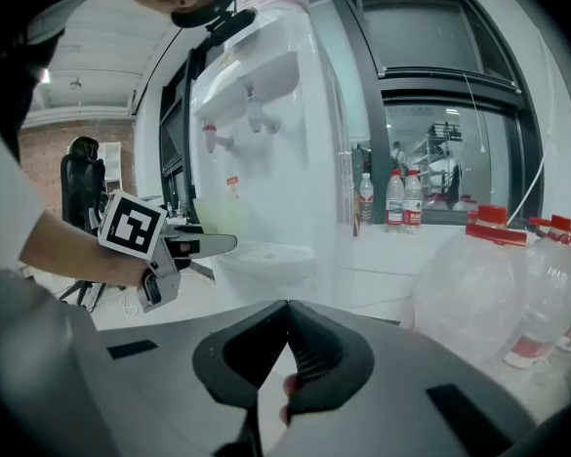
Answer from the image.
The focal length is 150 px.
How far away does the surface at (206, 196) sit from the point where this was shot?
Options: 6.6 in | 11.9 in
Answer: 11.9 in
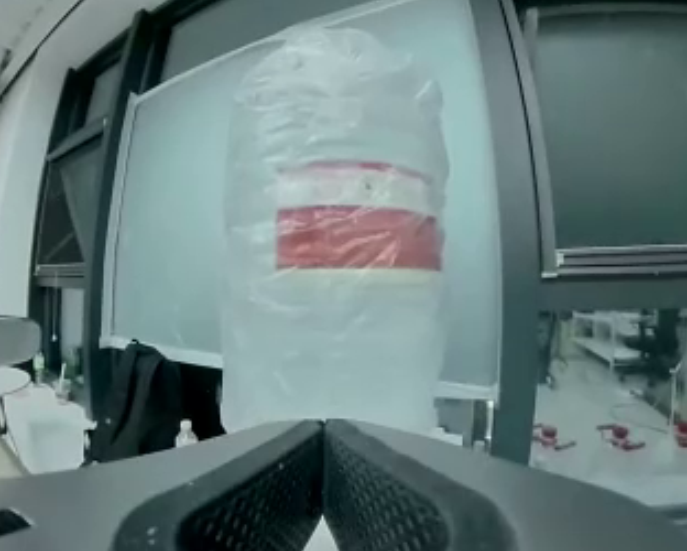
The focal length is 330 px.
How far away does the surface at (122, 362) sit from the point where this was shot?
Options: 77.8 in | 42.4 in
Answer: 42.4 in
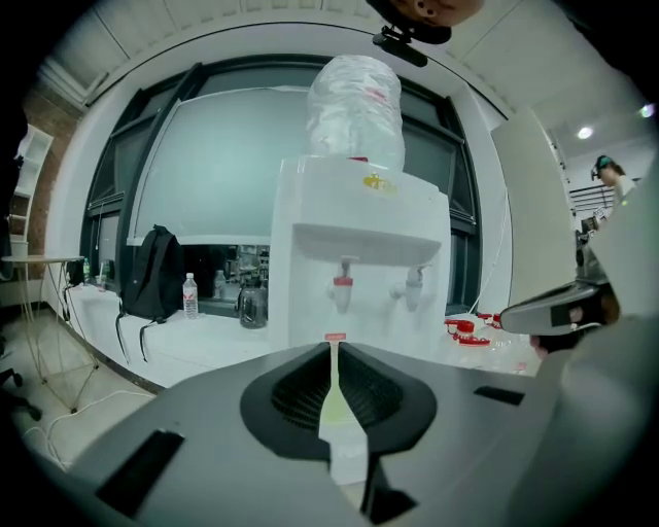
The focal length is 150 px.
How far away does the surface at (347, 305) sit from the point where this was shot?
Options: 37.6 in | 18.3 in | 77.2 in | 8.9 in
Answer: 8.9 in
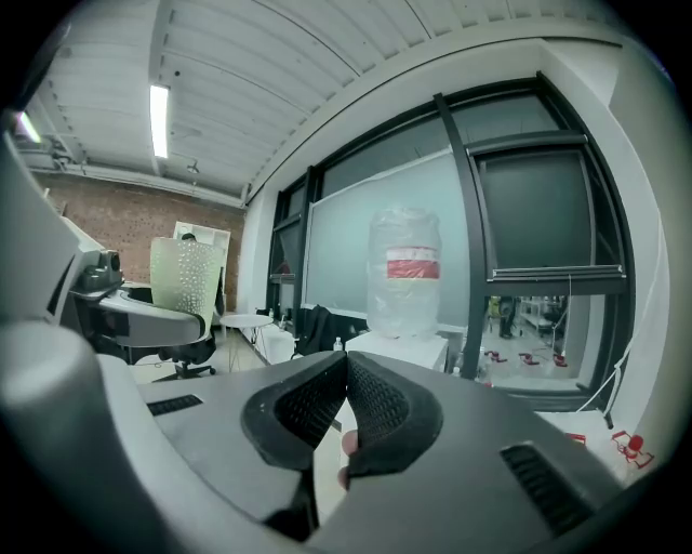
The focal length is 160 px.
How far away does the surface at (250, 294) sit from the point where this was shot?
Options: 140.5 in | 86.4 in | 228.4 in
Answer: 86.4 in
